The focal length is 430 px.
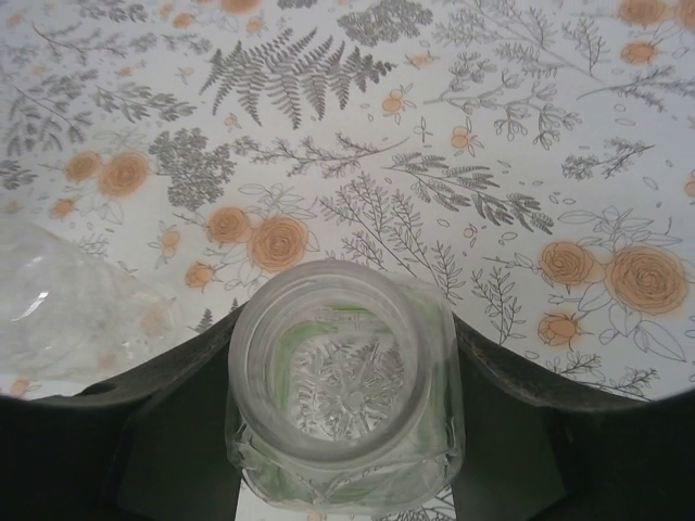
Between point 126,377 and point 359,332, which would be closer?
point 126,377

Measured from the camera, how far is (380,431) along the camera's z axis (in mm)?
108

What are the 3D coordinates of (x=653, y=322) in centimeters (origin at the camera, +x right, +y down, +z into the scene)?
(16.0, 3.4, 22.3)

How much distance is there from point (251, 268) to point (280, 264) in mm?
20

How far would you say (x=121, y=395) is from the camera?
7.0 cm

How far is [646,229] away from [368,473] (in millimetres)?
223

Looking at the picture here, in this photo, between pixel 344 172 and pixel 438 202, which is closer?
pixel 438 202

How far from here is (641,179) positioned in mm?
253

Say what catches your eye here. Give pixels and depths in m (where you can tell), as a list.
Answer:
- colourless bottle (49,304)
- green-tinted bottle (346,381): 0.119 m

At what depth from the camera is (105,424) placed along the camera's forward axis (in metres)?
0.056

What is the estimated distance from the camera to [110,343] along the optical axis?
26.3 cm

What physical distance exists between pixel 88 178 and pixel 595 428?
1.243 ft

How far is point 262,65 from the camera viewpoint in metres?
0.345

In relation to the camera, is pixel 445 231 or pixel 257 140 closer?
pixel 445 231

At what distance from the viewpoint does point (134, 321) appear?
0.279 meters

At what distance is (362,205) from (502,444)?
21.4cm

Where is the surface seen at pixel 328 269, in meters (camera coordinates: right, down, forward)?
(-0.006, 0.003, 0.124)

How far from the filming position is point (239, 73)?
0.347 meters
